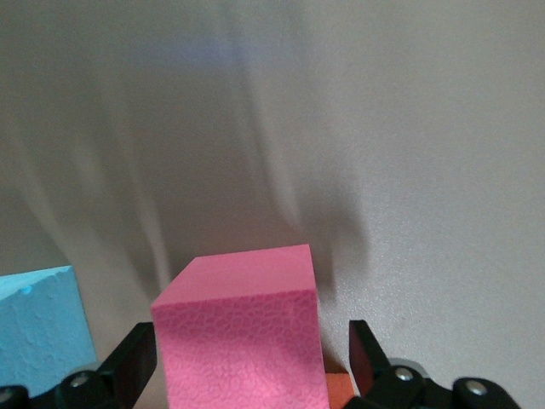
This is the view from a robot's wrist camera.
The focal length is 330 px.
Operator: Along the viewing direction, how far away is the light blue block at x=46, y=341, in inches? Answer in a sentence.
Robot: The depth of the light blue block at x=46, y=341 is 6.1 inches.
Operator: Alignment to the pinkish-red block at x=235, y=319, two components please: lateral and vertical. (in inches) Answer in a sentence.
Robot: Aiming the tool tip at the pinkish-red block at x=235, y=319 without moving forward requires 0.1 inches to the left and 1.0 inches up.
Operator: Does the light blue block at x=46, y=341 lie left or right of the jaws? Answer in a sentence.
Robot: To center on the light blue block at x=46, y=341, the arm must translate left.
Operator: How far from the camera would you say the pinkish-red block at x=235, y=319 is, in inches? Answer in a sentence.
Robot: The pinkish-red block at x=235, y=319 appears at a camera distance of 4.7 inches.
